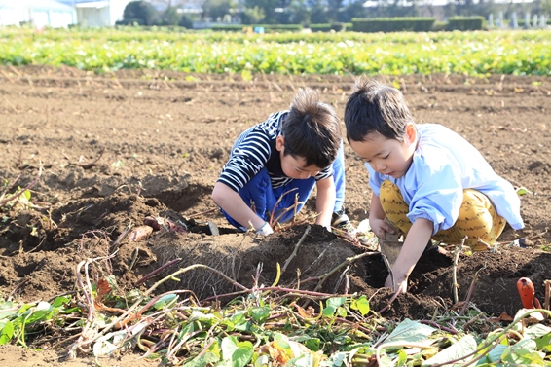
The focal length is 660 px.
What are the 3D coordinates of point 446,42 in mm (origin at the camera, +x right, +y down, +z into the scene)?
(4686, -3872, 17954)

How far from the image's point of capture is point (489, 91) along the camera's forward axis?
30.6ft

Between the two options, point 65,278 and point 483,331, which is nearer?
point 483,331

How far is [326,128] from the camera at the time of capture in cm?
291

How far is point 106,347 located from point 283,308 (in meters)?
0.62

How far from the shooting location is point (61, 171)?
4.77 meters

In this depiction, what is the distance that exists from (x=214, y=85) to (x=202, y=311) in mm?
8263

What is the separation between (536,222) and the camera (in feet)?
12.8

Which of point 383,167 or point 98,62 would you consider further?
point 98,62

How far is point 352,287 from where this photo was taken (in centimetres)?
255

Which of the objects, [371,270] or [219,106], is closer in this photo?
[371,270]

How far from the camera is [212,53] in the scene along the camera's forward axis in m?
13.1

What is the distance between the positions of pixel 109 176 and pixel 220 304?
2.44 m

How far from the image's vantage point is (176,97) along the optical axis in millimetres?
8886

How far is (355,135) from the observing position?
8.49 ft

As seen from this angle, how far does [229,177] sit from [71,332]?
1.10m

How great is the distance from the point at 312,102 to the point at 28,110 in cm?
578

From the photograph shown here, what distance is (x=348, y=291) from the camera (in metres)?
2.55

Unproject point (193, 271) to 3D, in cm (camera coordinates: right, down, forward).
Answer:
(-34, 36, 273)

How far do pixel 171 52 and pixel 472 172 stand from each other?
11.0 metres

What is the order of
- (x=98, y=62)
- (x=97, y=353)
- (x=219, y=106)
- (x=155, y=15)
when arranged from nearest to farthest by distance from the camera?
1. (x=97, y=353)
2. (x=219, y=106)
3. (x=98, y=62)
4. (x=155, y=15)

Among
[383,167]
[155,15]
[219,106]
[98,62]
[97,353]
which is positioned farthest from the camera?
[155,15]

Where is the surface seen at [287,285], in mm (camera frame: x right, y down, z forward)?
(49, 413, 2648)
